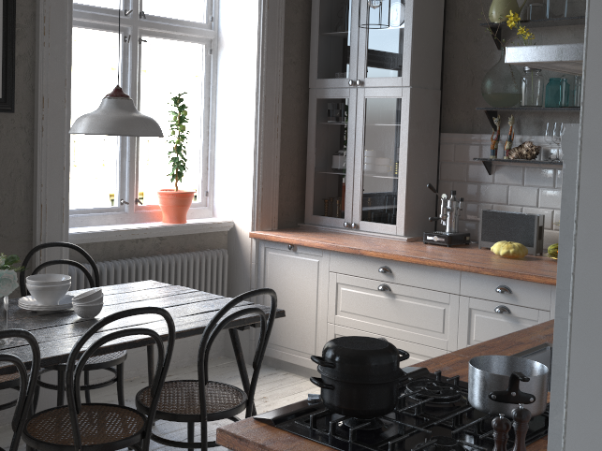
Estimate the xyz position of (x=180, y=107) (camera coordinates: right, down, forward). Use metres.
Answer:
(-0.75, -0.73, 5.06)

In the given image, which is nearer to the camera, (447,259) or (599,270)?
(599,270)

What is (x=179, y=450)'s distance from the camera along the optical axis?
3882 mm

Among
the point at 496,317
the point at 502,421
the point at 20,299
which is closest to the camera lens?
the point at 502,421

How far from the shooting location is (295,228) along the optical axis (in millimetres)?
5477

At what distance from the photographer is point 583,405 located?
121cm

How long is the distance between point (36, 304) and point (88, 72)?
5902 mm

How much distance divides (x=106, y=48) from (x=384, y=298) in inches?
219

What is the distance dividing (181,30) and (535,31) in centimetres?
215

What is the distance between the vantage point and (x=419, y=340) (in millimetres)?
4481

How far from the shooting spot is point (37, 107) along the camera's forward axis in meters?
4.02

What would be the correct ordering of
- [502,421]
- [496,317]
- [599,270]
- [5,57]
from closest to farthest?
[599,270] < [502,421] < [5,57] < [496,317]

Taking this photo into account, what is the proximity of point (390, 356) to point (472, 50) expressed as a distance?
3.70 metres

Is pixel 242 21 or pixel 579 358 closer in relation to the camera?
pixel 579 358

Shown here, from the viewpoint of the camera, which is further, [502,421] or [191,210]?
[191,210]

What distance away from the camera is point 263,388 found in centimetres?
485

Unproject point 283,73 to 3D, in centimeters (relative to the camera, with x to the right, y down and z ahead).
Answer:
(-12, -99, 536)

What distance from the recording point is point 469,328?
169 inches

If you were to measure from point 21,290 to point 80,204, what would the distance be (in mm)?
5211

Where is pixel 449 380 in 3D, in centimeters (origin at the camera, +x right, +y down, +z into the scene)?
(37, 39, 211)

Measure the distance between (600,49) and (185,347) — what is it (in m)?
4.36

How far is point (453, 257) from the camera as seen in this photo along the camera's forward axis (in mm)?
4428

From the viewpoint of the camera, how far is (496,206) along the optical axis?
16.5 ft
